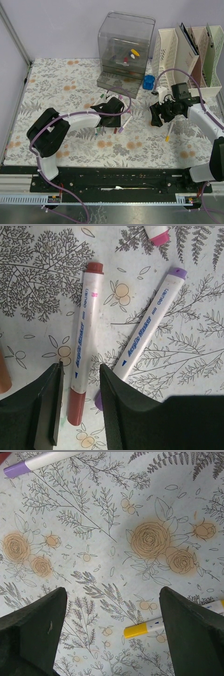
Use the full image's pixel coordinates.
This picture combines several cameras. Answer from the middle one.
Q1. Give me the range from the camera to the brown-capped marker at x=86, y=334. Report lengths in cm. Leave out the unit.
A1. 13.9

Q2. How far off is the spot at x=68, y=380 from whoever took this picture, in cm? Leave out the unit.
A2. 15.4

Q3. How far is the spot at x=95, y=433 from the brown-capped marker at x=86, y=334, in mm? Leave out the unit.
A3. 98

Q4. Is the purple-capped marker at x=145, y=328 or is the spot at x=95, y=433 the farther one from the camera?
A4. spot at x=95, y=433

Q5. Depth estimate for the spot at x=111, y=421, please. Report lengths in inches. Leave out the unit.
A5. 3.5

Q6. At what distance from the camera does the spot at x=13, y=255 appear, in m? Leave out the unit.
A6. 0.116

